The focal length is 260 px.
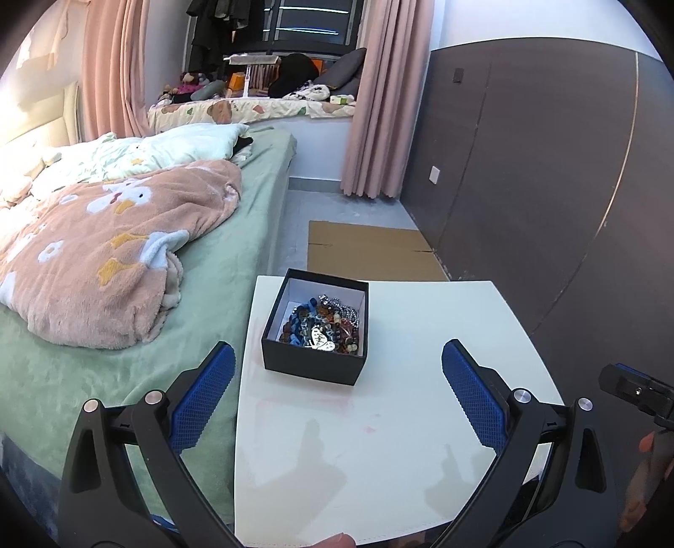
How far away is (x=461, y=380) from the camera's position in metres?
0.086

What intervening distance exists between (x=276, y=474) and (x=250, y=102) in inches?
72.57

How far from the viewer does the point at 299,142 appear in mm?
1605

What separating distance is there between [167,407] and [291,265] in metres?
1.102

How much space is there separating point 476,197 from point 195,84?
2.574m

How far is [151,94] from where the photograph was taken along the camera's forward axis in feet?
4.156

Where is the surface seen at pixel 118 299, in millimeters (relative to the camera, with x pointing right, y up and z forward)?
(-279, -37, 241)

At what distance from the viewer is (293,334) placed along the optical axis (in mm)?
291

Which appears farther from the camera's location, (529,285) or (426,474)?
(529,285)

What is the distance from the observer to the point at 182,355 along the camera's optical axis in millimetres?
263

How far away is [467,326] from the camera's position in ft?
1.206

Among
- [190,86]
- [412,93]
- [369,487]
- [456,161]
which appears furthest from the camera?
[190,86]

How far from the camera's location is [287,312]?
1.138 feet

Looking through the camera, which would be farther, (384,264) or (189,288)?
(384,264)

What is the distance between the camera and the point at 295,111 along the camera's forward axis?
1.461 metres

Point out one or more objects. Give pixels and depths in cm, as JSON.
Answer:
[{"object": "white rectangular tabletop", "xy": [422, 422], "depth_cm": 24.4}]

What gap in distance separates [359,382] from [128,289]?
317 mm

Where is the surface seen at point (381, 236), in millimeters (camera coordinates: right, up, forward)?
(254, 192, 1451)
